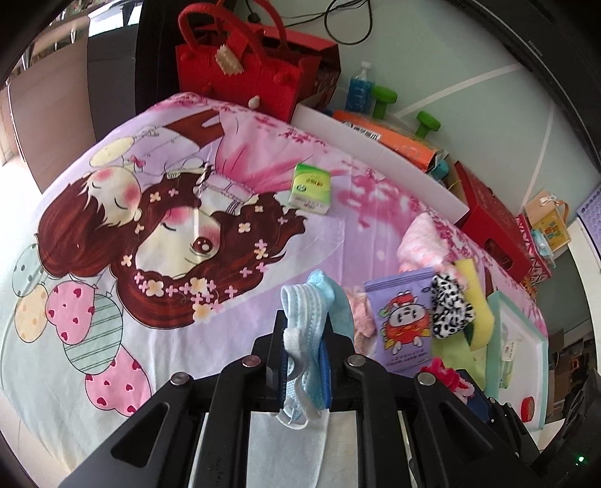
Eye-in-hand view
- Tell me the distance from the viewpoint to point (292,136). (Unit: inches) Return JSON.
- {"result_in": 14.0}
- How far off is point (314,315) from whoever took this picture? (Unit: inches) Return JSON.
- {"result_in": 4.1}
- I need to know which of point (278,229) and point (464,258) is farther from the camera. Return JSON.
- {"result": "point (464,258)"}
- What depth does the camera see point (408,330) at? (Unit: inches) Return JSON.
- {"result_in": 6.8}
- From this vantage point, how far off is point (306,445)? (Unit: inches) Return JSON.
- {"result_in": 5.6}
